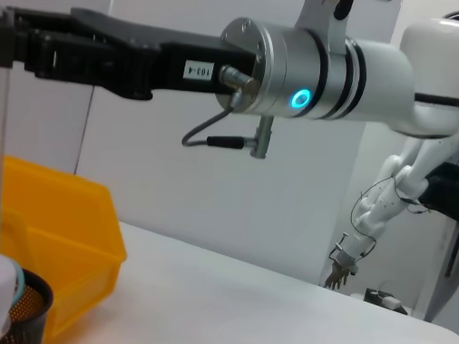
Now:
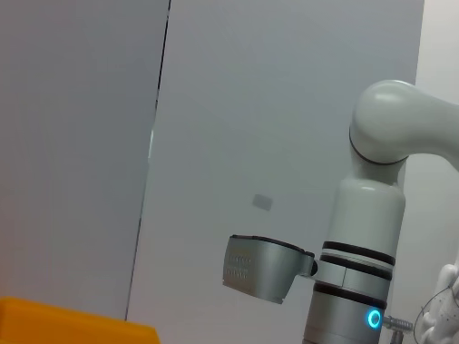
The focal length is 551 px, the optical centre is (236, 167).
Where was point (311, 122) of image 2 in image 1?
out of view
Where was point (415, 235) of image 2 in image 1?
[368, 124]
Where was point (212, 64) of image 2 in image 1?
out of view
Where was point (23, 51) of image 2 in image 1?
out of view
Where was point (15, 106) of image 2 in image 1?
out of view
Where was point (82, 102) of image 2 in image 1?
out of view
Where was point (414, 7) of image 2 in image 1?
out of view
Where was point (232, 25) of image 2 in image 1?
out of view
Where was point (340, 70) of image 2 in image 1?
out of view
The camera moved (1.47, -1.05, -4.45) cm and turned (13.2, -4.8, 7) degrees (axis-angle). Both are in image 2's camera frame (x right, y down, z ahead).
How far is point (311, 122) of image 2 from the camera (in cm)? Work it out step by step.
Match in image 1: out of view, so can't triangulate
Depth ≈ 83.7 cm
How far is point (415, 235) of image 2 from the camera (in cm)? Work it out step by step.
Match in image 1: (368, 124)
Lens distortion: small
Corrected for the turn = (368, 124) rotated by (-13.2, 4.8, -7) degrees = (420, 233)
Parallax in x = 420 - 415 = 5 px, too small to triangulate
Depth ≈ 245.1 cm
